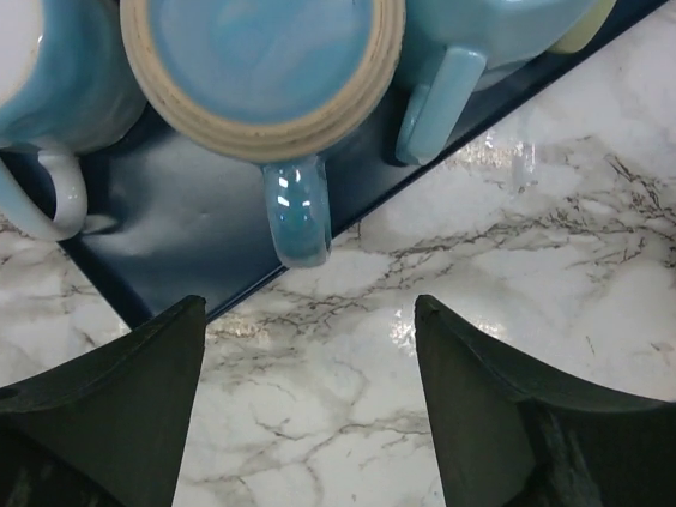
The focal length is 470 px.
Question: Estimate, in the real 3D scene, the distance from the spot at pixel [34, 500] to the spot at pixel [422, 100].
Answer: approx 173 millimetres

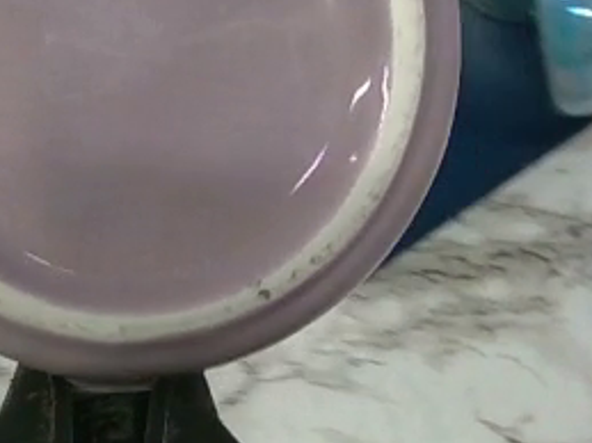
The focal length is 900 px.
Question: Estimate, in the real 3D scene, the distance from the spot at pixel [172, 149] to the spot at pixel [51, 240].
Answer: approx 18 millimetres

